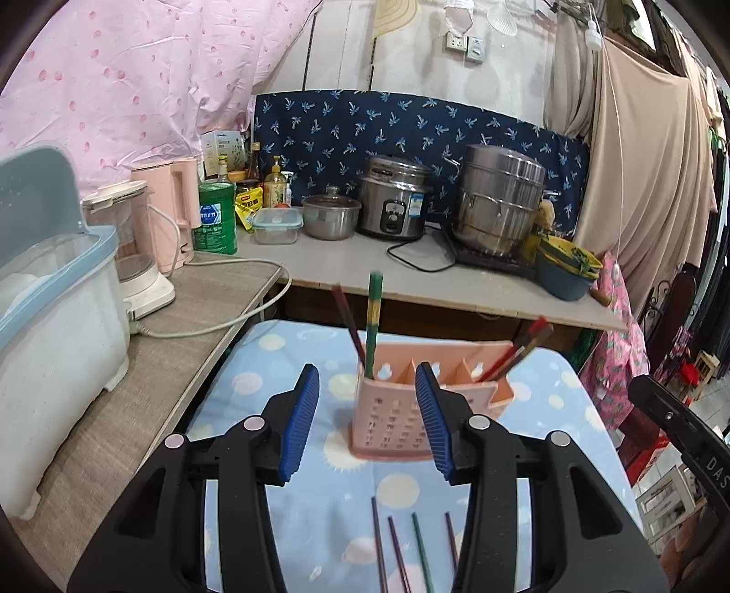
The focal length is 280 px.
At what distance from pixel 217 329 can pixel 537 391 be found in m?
0.556

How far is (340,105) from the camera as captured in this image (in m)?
0.903

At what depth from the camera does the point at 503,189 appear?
67.3 cm

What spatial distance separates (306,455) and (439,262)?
0.649 metres

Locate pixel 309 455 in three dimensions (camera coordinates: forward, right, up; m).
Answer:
(0.301, -0.070, -0.197)

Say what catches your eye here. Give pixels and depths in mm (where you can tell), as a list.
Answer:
- white lidded bin (54, 319)
- kettle (136, 256): 431 mm
- blue dotted tablecloth (282, 502): 241 mm
- pink utensil holder (394, 414): 263 mm

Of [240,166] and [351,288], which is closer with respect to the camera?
[351,288]

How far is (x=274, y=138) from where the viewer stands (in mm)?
998

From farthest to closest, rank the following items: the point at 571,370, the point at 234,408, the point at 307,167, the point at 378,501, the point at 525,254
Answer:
the point at 307,167 > the point at 525,254 > the point at 571,370 > the point at 234,408 > the point at 378,501

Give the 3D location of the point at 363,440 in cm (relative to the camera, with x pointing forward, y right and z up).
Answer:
(29.2, -0.3, -16.6)

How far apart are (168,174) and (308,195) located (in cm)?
77.1

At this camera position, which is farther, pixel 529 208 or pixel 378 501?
pixel 529 208

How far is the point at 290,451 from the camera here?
0.071 m

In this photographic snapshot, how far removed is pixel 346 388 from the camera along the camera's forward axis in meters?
0.408

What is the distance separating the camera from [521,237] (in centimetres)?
76.4

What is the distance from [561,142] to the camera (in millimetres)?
833

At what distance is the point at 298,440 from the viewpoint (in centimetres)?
8.2

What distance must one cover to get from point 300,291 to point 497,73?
4.017 feet
